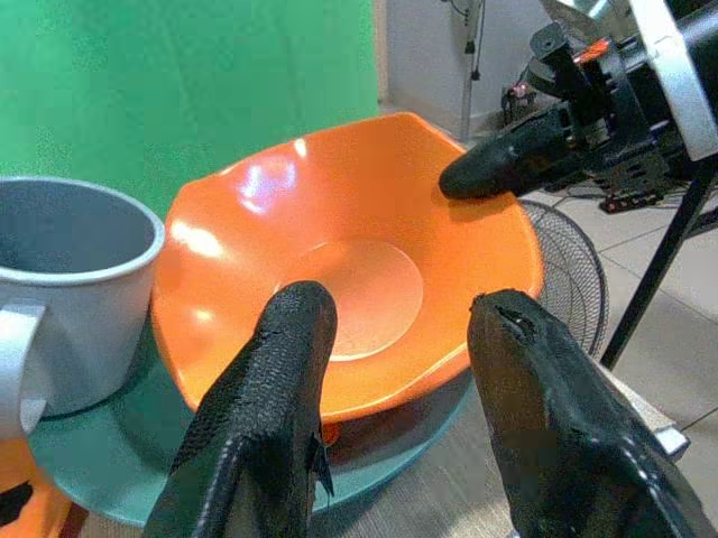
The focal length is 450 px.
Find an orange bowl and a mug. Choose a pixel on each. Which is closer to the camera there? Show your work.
Orange bowl: pixel (342, 207), depth ≈ 31.3 cm
Mug: pixel (71, 372), depth ≈ 19.6 cm
Depths: 19.6 < 31.3
Answer: mug
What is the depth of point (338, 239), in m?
0.311
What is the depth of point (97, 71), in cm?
30.6
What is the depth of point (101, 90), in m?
0.314
